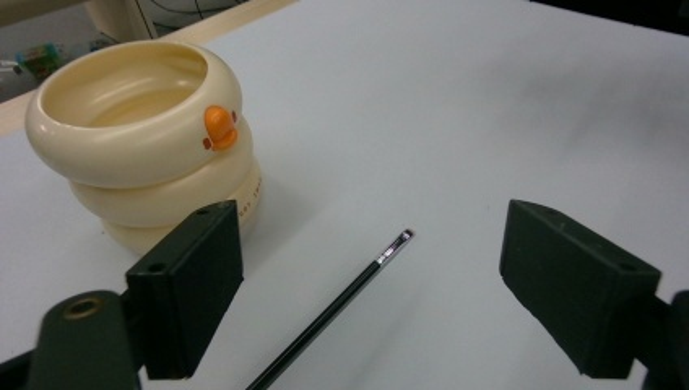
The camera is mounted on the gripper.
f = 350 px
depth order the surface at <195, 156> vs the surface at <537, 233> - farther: The surface at <195, 156>
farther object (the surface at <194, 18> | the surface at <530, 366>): The surface at <194, 18>
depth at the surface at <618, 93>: 33.9 centimeters
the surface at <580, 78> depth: 35.6 centimeters
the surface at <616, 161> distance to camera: 28.0 centimeters
